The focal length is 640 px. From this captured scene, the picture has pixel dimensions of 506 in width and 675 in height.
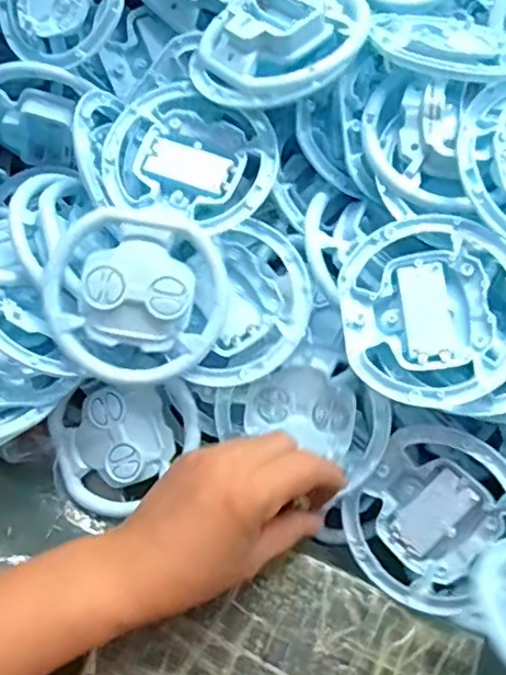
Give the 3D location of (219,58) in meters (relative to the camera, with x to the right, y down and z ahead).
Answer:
(-0.021, -0.170, 0.391)

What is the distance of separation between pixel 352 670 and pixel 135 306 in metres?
0.241

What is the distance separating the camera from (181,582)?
1.033ft

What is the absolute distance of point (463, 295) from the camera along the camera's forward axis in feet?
1.195

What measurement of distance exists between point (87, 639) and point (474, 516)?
8.70 inches

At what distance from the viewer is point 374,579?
38.8 cm

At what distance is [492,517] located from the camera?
365 millimetres

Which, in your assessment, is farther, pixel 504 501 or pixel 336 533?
pixel 336 533

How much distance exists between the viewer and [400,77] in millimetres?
397

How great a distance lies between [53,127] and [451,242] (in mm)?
281

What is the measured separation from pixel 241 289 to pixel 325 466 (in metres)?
0.121

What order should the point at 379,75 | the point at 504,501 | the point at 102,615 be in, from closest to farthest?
the point at 102,615 < the point at 504,501 < the point at 379,75

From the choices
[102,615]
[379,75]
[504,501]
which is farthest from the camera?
[379,75]

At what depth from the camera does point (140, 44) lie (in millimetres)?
449

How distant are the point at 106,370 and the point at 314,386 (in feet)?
0.412

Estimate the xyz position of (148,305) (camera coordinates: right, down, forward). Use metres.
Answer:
(-0.060, -0.018, 0.364)

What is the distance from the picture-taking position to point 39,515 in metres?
0.411

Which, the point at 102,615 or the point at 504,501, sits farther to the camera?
the point at 504,501

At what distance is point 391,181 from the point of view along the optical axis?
1.246 ft

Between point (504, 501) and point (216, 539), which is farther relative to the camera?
point (504, 501)

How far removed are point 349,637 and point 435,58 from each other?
1.096 ft

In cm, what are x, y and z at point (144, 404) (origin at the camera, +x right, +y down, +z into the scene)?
(-7.1, 4.4, 41.0)

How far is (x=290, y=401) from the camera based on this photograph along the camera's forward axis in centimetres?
39.5
